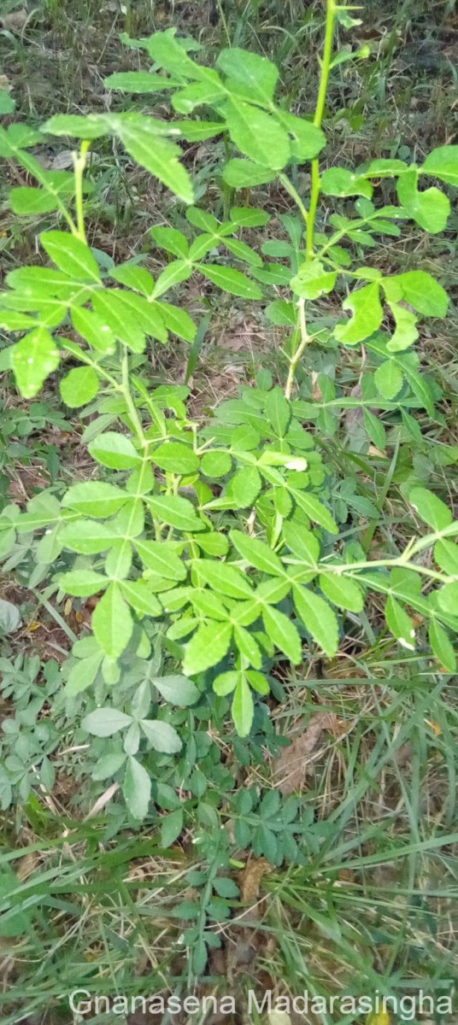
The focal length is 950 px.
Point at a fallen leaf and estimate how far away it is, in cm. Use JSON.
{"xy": [300, 753], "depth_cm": 63.7}
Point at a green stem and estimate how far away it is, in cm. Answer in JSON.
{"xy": [79, 186], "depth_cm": 34.4}
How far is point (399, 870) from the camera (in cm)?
57.8
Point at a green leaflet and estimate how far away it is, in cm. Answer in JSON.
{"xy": [155, 154], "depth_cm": 29.2}
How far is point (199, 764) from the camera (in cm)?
57.9
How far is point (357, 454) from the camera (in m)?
0.71
